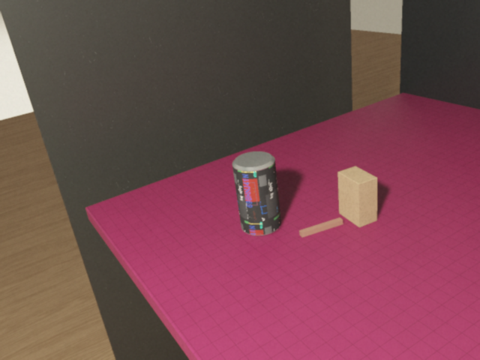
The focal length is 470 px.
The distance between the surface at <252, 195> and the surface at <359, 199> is 0.163 meters.
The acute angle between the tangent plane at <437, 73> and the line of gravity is 0°.
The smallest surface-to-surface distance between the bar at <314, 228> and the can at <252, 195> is 0.036 meters.
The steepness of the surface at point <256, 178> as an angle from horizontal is 90°.
